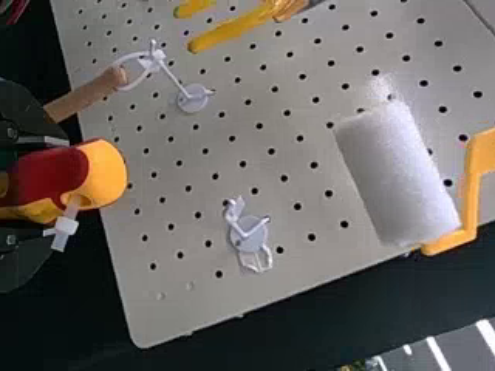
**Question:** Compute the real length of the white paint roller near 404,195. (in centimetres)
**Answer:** 7.8cm

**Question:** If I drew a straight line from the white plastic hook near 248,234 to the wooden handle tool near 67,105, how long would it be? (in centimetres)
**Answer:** 19.1cm

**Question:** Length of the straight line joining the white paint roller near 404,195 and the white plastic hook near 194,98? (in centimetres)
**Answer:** 23.1cm

